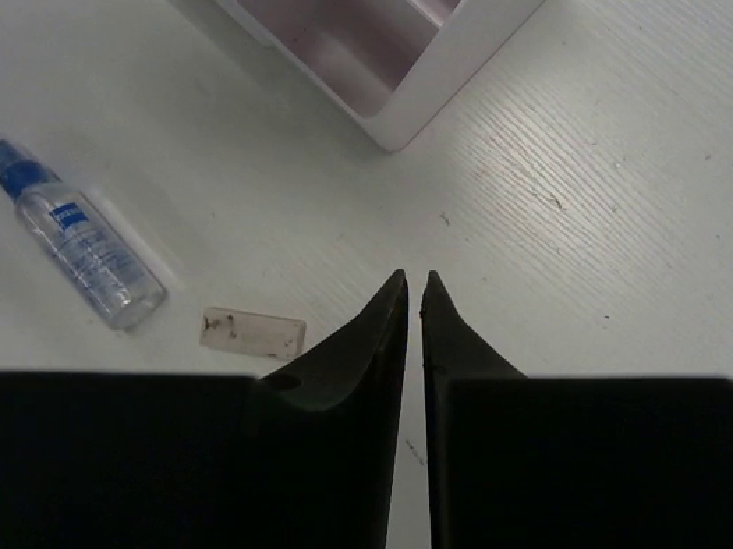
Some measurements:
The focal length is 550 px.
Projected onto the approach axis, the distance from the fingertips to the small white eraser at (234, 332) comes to 6.1 cm.
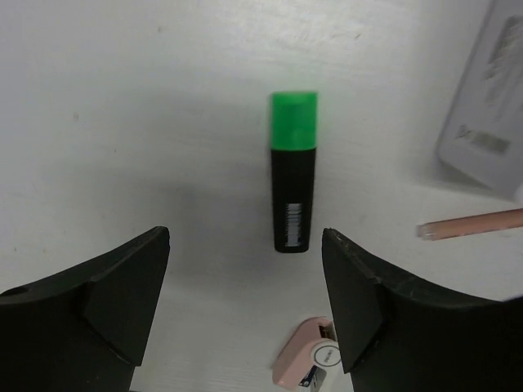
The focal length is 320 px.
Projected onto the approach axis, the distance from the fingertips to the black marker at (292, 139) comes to 6.3 cm.
